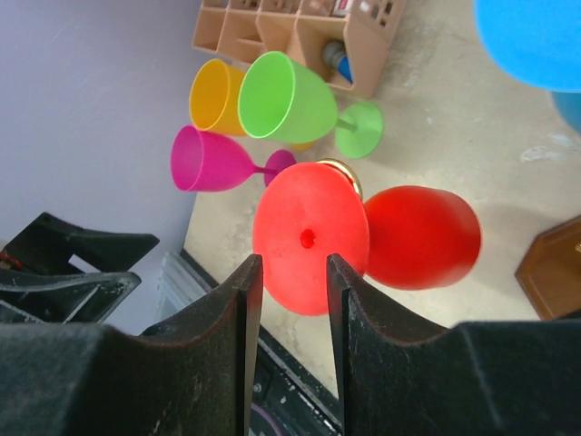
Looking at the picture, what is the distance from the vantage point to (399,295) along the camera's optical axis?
42.5cm

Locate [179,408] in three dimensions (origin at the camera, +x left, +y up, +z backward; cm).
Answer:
(1.8, -2.8, -5.3)

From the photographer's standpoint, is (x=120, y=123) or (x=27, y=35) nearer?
(x=27, y=35)

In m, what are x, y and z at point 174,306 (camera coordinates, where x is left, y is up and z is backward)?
(0.266, -0.183, -0.777)

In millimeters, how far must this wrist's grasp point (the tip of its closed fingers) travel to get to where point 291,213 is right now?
33

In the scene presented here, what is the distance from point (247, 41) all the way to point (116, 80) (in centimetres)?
23.6

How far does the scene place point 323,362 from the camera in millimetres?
501

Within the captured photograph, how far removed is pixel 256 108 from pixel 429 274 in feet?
0.840

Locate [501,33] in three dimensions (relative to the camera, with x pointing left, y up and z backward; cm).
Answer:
(-6.6, 6.1, -11.4)

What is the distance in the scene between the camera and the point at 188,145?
48.1cm

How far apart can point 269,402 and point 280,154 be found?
397mm

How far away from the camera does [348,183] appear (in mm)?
156

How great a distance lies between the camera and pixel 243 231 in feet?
2.068

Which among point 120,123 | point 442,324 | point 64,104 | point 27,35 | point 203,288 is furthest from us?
point 203,288

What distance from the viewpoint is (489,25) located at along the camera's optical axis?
116 mm

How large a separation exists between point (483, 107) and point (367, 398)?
381 mm

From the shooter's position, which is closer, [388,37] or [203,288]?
[388,37]

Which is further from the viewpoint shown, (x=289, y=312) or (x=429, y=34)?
(x=289, y=312)

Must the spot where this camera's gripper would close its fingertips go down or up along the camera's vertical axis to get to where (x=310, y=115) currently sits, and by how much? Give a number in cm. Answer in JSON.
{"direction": "up", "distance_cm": 12.1}

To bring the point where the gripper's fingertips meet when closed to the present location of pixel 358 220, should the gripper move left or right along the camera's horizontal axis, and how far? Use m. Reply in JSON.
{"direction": "right", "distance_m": 0.027}

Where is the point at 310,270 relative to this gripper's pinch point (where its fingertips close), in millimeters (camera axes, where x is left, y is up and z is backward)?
(-8, -6, -15)

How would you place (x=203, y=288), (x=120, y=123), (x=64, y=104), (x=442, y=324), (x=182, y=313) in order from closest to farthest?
(x=182, y=313), (x=442, y=324), (x=64, y=104), (x=120, y=123), (x=203, y=288)

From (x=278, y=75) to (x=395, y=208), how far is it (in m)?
0.226

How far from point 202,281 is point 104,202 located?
23.7 cm

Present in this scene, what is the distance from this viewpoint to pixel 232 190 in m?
0.653

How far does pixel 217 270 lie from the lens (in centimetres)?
68.3

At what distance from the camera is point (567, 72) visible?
10.2cm
